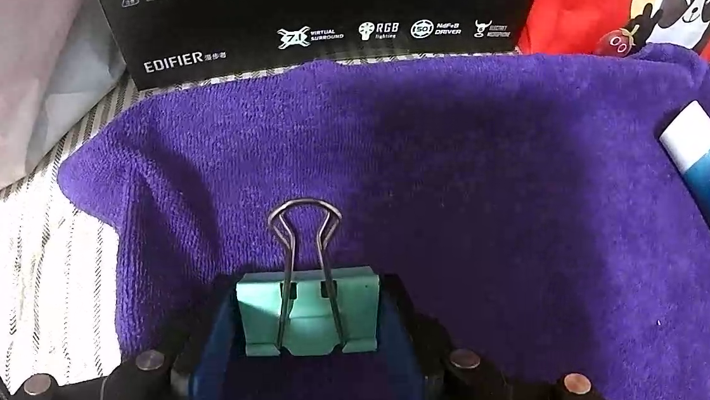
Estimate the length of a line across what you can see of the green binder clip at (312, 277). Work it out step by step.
Physical size ≈ 3.9 cm
Opposite edges: (243, 277), (377, 277)
Size in pixels = 377 - 243 = 134 px
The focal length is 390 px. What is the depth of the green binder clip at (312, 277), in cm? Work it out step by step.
Depth = focal length * physical size / size in pixels = 390 * 3.9 / 134 = 11.4 cm
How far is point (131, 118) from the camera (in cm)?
12.2
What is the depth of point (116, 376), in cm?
6.4
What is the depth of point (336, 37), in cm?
17.2
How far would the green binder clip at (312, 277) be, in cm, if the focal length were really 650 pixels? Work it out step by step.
Depth = focal length * physical size / size in pixels = 650 * 3.9 / 134 = 18.9 cm
